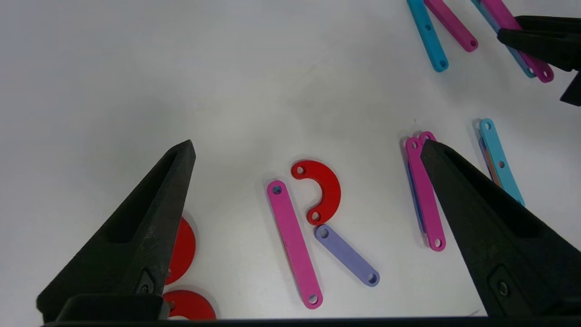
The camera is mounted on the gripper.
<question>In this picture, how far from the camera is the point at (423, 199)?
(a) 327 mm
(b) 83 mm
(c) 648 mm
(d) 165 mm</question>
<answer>(a)</answer>
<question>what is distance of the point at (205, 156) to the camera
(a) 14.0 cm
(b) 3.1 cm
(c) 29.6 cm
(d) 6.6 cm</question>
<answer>(c)</answer>
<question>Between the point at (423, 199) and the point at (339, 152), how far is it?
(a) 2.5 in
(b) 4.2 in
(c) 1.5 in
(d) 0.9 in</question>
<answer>(b)</answer>
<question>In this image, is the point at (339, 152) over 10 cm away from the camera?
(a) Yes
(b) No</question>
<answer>(a)</answer>
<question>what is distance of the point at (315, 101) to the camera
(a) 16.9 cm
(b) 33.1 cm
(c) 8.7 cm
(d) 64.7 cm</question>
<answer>(b)</answer>
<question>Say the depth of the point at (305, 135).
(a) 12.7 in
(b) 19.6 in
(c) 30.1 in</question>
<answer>(a)</answer>
